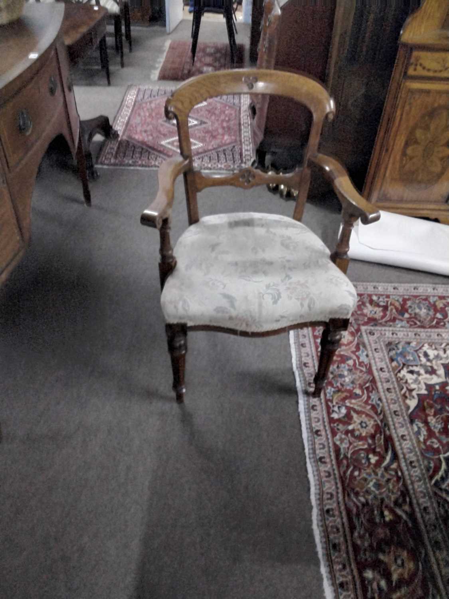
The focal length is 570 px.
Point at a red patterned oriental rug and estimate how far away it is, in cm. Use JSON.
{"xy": [161, 133], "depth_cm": 342.4}
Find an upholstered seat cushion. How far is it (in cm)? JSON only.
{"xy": [254, 275], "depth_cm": 162.1}
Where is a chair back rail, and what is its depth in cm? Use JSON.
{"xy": [246, 86], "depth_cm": 166.8}
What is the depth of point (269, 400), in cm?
192.2
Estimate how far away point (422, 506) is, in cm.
166.1
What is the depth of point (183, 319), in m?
1.569
